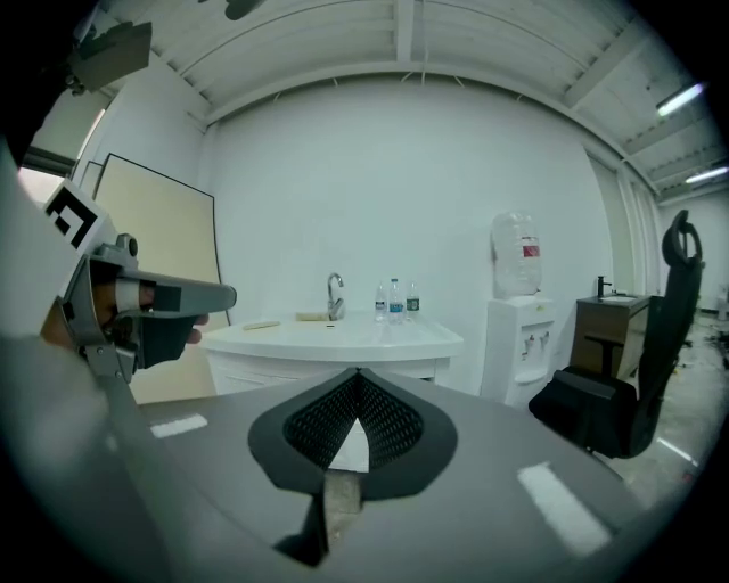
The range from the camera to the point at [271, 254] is 100 centimeters.
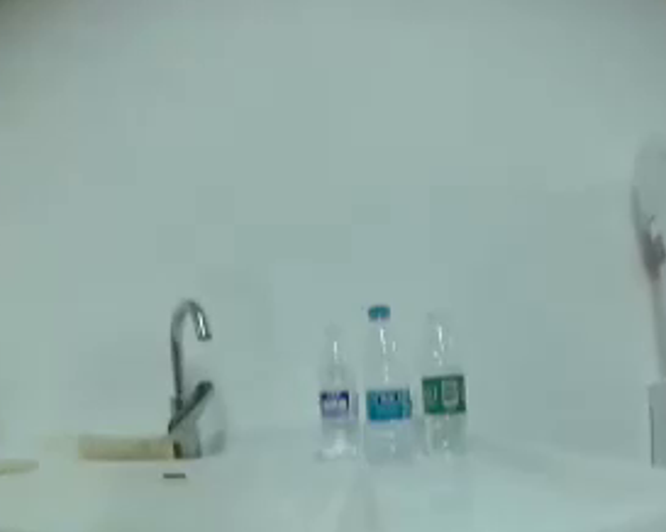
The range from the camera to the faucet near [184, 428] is 52 centimeters.
